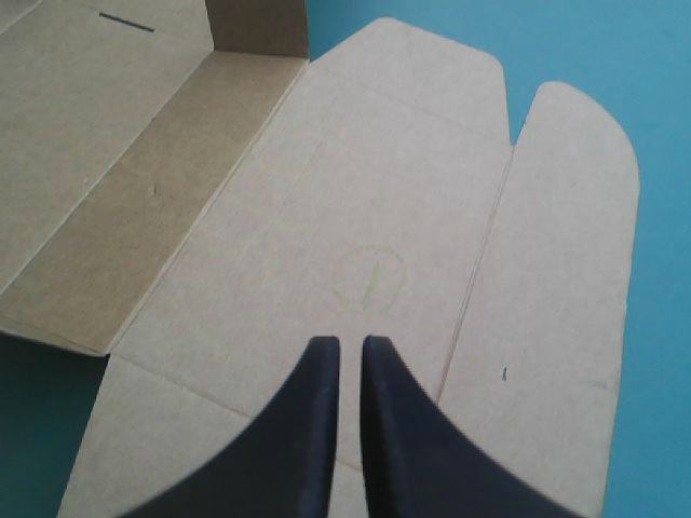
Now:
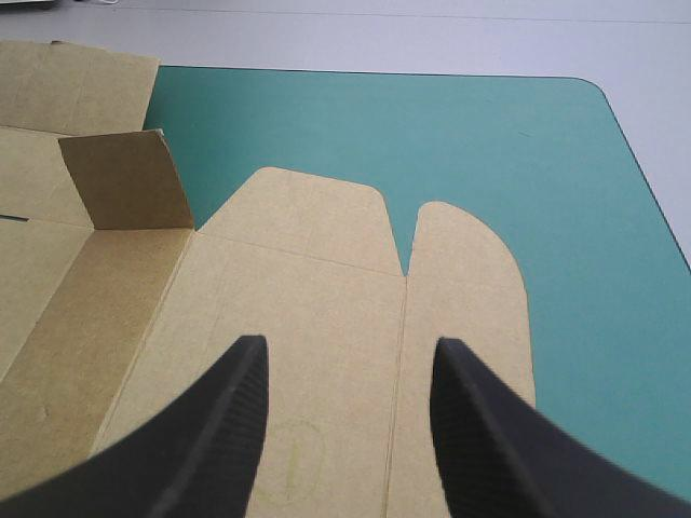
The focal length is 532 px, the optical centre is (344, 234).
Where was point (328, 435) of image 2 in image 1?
[411, 266]
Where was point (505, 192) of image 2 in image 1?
[638, 85]
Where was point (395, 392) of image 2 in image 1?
[483, 244]
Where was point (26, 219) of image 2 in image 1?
[152, 30]
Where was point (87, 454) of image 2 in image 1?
[189, 230]
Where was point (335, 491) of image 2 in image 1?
[409, 312]
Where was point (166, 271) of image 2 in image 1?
[277, 94]
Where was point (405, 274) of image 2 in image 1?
[513, 143]
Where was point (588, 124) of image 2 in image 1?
out of view
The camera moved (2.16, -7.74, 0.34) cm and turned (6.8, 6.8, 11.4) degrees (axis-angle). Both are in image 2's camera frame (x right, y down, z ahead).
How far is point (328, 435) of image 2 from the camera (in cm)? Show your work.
In image 1: (411, 266)
Lens distortion: small
Without the rotation = (411, 266) rotated by (-6.8, -6.8, -11.4) degrees = (360, 321)
Parallax in y = 321 - 435 = -114 px
Pixels from centre = 321 - 234 = 87 px
Depth = (focal length · move down - pixels from centre · move ahead) / parallax = (532 · (-7.74) - 87 · 0.34) / (-114) = (-4117.68 - 29.58) / (-114) = -4147.26 / (-114) = 36.4 cm
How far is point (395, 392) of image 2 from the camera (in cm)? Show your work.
In image 1: (483, 244)
Lens distortion: small
Without the rotation = (483, 244) rotated by (-6.8, -6.8, -11.4) degrees = (424, 285)
Parallax in y = 285 - 392 = -107 px
Pixels from centre = 285 - 234 = 51 px
Depth = (focal length · move down - pixels from centre · move ahead) / parallax = (532 · (-7.74) - 51 · 0.34) / (-107) = (-4117.68 - 17.34) / (-107) = -4135.02 / (-107) = 38.6 cm
